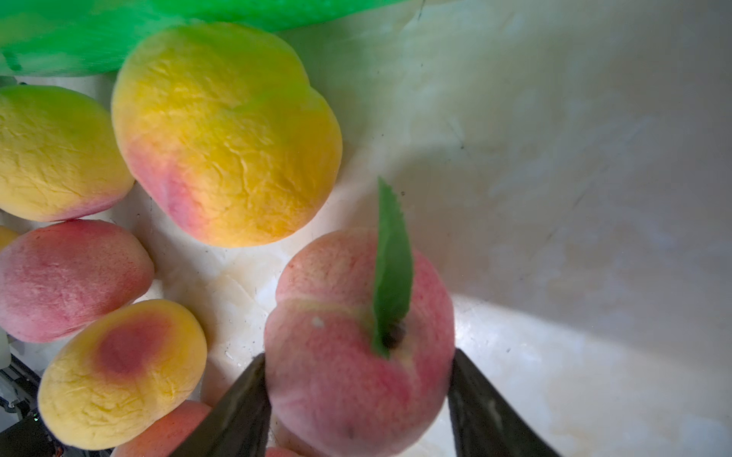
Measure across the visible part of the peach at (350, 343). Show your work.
Physical size ~ 6.3 cm
Endpoints: (264, 343), (454, 343)
Size in the image = 454 - 264 = 190 px
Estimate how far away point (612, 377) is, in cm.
10.7
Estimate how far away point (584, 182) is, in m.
0.095
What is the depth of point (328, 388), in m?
0.071
